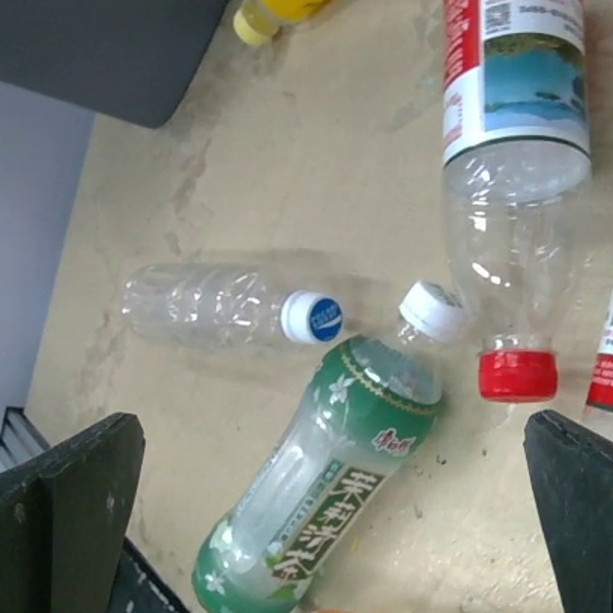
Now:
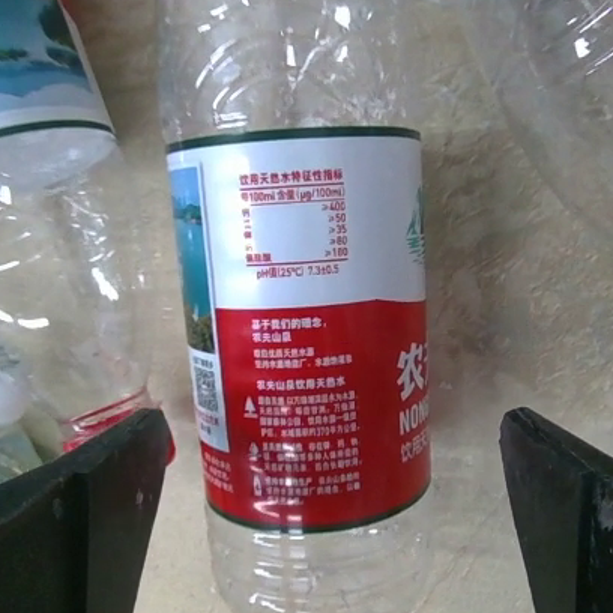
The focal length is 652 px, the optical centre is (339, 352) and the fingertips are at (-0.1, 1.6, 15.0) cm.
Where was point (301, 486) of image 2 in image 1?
out of view
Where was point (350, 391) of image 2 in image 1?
out of view
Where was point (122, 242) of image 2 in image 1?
[566, 247]
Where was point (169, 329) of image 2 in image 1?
[575, 317]
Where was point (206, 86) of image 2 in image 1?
out of view
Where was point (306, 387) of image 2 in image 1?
out of view
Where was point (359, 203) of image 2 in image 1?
out of view
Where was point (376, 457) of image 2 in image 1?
out of view
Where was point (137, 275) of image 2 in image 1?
[568, 273]
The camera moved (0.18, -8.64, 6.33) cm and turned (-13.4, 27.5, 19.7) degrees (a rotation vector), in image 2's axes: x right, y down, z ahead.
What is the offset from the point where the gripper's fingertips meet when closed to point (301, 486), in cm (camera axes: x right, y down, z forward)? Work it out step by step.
Match in image 1: out of view, so can't triangulate
Depth: about 15.0 cm
Right of the camera = (x - centre x) * depth / focal length = (301 - 339) * 15.0 / 652 = -0.9 cm
Down from the camera = (y - centre y) * depth / focal length = (486 - 352) * 15.0 / 652 = 3.1 cm
Offset = (right, down, depth) - fingertips = (-0.9, 3.1, 15.0) - (-0.1, 1.6, 15.0) = (-0.8, 1.5, 0.0) cm
Between the fingers? yes
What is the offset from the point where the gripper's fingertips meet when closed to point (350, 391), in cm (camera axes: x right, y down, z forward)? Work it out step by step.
Match in image 1: out of view, so can't triangulate
Depth: about 14.6 cm
Right of the camera = (x - centre x) * depth / focal length = (350 - 339) * 14.6 / 652 = 0.2 cm
Down from the camera = (y - centre y) * depth / focal length = (391 - 352) * 14.6 / 652 = 0.9 cm
Offset = (right, down, depth) - fingertips = (0.2, 0.9, 14.6) - (-0.1, 1.6, 15.0) = (0.3, -0.7, -0.4) cm
Between the fingers? yes
